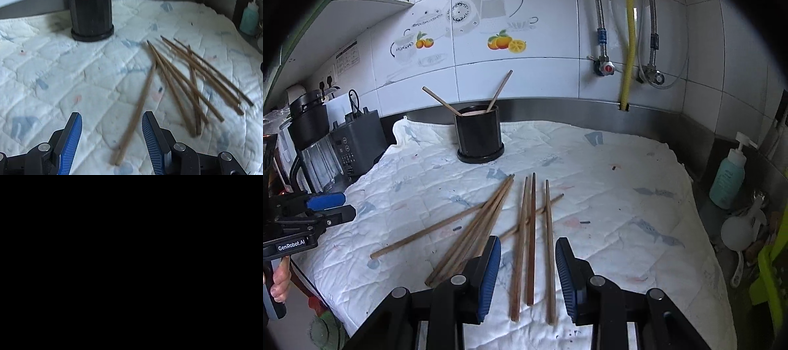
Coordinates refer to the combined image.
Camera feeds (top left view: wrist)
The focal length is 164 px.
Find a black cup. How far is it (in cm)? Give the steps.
Location: (91, 18)
Endpoints: (70, 17), (111, 14)
Size in the image = √((111 - 70)² + (17 - 14)²) = 41 px
Actual size ≈ 11.2 cm
Distance = focal length × actual size / size in the image = 164 × 11.2 / 41 = 44.8 cm
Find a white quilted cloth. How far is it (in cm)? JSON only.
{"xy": [58, 74], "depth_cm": 34.2}
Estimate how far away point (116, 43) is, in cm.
43.5
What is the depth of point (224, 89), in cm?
28.2
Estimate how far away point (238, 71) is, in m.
0.323
